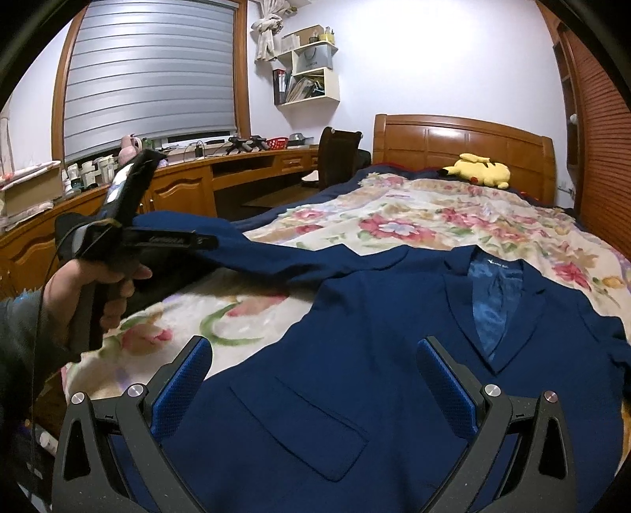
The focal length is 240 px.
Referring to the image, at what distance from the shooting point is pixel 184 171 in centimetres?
90.7

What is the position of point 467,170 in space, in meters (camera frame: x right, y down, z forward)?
(0.850, -0.577, 1.128)

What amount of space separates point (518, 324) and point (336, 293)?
252mm

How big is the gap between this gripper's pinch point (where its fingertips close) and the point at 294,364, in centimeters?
10.4

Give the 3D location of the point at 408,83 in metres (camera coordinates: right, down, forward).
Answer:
(0.638, -1.319, 1.260)

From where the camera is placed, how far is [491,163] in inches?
42.27

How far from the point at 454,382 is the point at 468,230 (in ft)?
2.12

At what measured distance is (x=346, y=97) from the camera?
153.9 cm

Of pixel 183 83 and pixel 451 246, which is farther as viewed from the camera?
pixel 183 83

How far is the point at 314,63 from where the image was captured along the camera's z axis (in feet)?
4.43

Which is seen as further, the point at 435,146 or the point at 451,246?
the point at 435,146

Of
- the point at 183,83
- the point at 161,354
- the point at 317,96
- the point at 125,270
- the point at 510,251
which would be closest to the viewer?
the point at 125,270

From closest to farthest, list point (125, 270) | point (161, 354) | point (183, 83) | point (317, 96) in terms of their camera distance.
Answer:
point (125, 270) < point (161, 354) < point (183, 83) < point (317, 96)

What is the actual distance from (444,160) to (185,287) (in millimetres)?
1569

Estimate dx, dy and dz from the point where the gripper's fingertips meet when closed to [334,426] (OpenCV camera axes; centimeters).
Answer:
(1.2, 7.7, 2.9)

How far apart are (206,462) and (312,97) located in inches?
78.49

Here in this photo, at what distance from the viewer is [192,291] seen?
361mm

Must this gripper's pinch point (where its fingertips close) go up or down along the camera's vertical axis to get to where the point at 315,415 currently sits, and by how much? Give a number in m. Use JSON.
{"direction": "down", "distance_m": 0.072}

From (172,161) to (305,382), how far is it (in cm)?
142.5

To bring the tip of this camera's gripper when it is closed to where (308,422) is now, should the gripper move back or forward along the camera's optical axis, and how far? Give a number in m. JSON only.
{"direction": "forward", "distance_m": 0.033}

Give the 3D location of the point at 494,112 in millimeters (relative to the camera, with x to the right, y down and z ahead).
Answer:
(1150, -1039, 1029)

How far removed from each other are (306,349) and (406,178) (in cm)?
131.4

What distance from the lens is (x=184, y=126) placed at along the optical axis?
1.19 metres

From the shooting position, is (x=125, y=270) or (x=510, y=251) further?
(x=510, y=251)

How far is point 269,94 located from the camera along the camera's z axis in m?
1.57

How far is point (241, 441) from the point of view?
143 millimetres

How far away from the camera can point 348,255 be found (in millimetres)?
382
